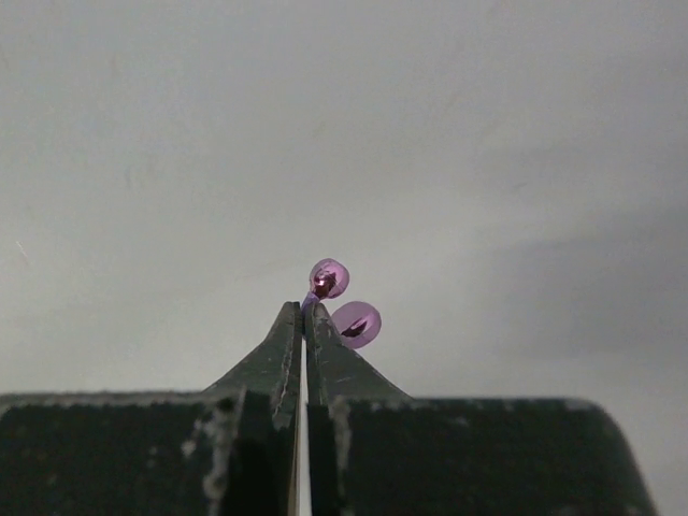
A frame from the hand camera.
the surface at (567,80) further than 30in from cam No
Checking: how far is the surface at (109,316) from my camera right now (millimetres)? 238mm
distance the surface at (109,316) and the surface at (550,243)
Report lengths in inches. 10.5in
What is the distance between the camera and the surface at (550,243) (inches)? 11.9in
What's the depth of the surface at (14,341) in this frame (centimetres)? 22.8cm
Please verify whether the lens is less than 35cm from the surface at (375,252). Yes
